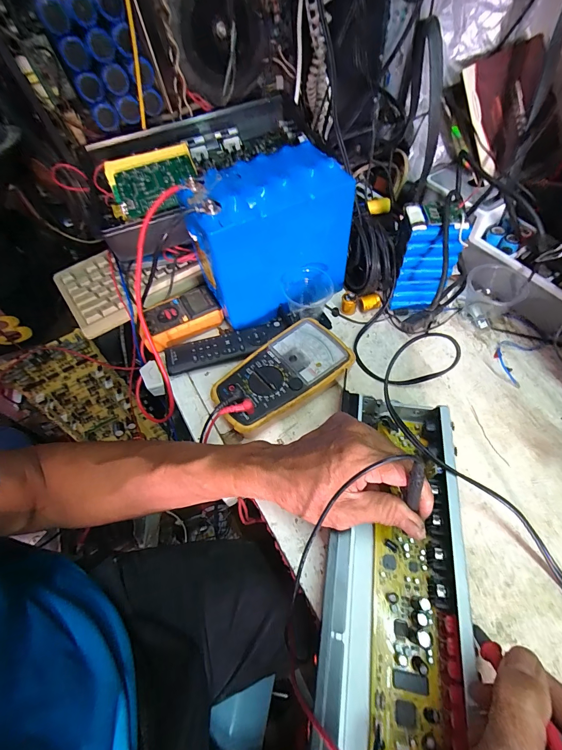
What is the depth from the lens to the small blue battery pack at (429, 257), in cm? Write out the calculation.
Edge pixels: (435, 203), (421, 310)
Actual size across the view ≈ 13.9 cm
Size in the image = √((435 − 421)² + (310 − 203)²) = 108 px
Focal length ≈ 330 px
Distance = focal length × actual size / size in the image = 330 × 13.9 / 108 = 42.5 cm
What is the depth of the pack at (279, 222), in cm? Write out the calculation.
Edge pixels: (191, 239), (355, 181)
Actual size across the view ≈ 22.6 cm
Size in the image = √((355 − 191)² + (239 − 181)²) = 174 px
Distance = focal length × actual size / size in the image = 330 × 22.6 / 174 = 42.9 cm
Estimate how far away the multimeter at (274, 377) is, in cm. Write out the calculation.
Edge pixels: (226, 419), (339, 339)
Actual size across the view ≈ 16.4 cm
Size in the image = √((339 − 226)² + (419 − 339)²) = 138 px
Distance = focal length × actual size / size in the image = 330 × 16.4 / 138 = 39.2 cm
